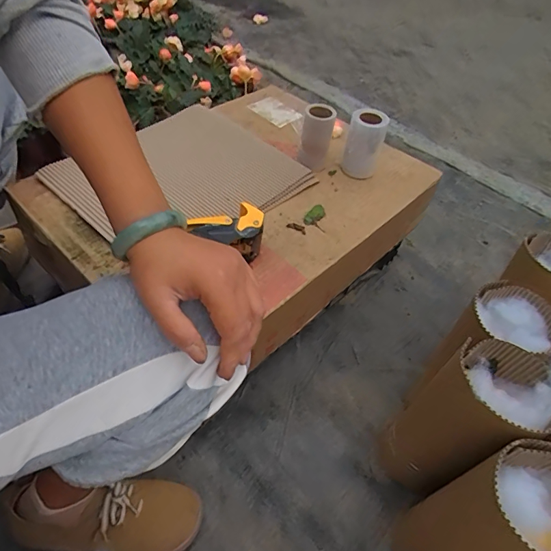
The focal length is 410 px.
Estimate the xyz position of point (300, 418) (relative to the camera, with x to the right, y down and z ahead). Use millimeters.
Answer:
(41, 233, 671)

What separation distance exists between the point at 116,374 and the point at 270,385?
443 millimetres

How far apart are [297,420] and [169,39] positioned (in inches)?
45.32

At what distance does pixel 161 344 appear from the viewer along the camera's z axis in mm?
288

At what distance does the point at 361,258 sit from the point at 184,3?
1.25m

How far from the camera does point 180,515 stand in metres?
0.53

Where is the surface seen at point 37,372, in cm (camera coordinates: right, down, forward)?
(-16.5, 6.8, 28.6)

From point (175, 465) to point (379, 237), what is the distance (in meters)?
0.50

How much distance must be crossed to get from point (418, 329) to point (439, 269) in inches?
7.05

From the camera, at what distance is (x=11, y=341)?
0.29 meters

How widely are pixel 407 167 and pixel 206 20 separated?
3.485 feet

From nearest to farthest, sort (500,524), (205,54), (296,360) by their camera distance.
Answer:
(500,524) → (296,360) → (205,54)

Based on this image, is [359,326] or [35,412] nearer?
[35,412]

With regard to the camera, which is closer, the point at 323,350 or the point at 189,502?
the point at 189,502

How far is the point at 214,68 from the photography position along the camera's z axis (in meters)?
1.23

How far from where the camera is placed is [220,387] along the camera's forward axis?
33.2 centimetres

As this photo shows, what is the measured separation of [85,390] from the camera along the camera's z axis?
0.29 metres

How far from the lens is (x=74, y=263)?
1.793 feet

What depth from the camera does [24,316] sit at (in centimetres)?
30.8

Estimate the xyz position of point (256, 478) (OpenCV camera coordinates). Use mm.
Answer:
(-28, 300, 609)

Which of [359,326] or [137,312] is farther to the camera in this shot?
[359,326]

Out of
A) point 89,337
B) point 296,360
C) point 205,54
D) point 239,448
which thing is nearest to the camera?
point 89,337

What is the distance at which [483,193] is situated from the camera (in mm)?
1159
